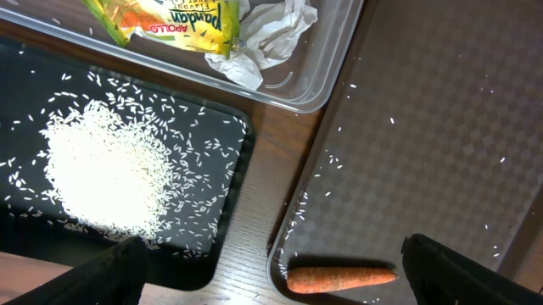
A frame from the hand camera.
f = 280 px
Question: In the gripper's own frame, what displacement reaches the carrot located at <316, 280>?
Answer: Right 4.8 cm, down 19.1 cm and forward 14.3 cm

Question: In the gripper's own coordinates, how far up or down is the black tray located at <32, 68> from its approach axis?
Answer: Up 3.1 cm

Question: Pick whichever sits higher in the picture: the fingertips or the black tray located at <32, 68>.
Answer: The black tray located at <32, 68>

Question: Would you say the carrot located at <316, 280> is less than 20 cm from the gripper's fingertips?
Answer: No

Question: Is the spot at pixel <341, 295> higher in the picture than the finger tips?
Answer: No

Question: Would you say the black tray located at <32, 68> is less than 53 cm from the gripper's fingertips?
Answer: Yes

